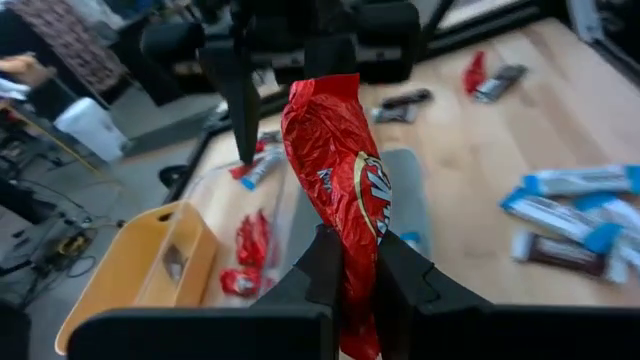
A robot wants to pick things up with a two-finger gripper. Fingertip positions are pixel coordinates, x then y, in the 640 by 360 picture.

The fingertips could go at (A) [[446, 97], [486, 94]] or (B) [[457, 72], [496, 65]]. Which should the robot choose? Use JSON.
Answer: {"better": "B", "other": "misses"}

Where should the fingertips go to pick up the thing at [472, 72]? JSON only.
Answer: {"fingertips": [[458, 79], [492, 72]]}

